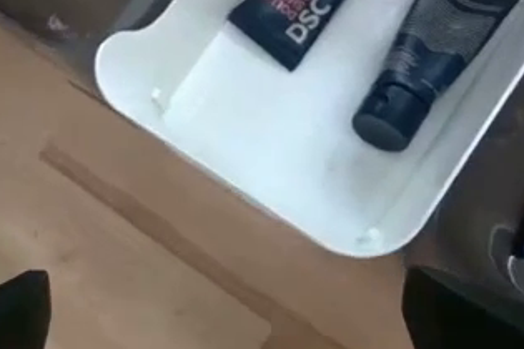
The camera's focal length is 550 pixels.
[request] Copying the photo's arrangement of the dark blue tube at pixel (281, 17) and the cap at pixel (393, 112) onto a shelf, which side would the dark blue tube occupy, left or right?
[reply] Left
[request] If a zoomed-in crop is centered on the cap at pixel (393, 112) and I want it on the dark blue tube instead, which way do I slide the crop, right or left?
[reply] Left
